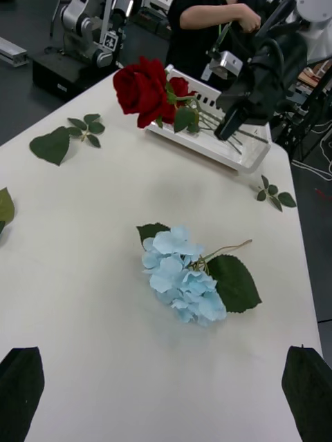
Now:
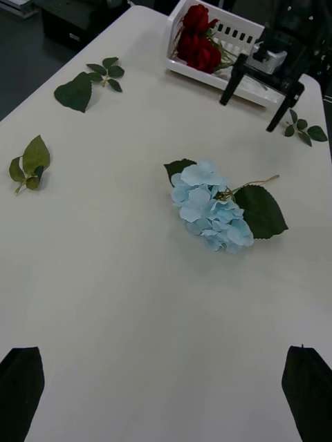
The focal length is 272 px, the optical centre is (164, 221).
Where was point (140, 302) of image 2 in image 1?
[98, 388]
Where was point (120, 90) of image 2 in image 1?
[99, 146]
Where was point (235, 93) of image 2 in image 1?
[210, 156]
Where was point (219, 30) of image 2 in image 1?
[198, 99]
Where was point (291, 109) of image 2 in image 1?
[263, 175]
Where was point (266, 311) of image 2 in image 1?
[239, 397]
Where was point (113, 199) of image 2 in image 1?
[79, 261]
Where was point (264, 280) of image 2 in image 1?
[237, 357]
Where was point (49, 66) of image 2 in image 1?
[33, 111]
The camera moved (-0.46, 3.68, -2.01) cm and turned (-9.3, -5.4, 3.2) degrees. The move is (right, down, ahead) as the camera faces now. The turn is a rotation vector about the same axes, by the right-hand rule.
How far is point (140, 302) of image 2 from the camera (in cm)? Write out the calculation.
In image 1: (98, 388)
Lens distortion: small
With the camera's turn undone = (98, 388) rotated by (9.3, 5.4, -3.2) degrees = (136, 333)
Parallax in y = 333 - 302 = 31 px
Pixels from centre = 333 - 221 = 112 px
Depth = (focal length * move down - pixels from centre * move ahead) / parallax = (272 * 3.68 - 112 * (-2.01)) / 31 = (1000.96 - (-225.12)) / 31 = 1226.08 / 31 = 39.6 cm
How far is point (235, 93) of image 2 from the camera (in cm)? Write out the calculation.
In image 1: (210, 156)
Lens distortion: small
With the camera's turn undone = (210, 156) rotated by (9.3, 5.4, -3.2) degrees = (235, 102)
Parallax in y = 102 - 93 = 9 px, too small to triangulate
Estimated depth: about 74.8 cm
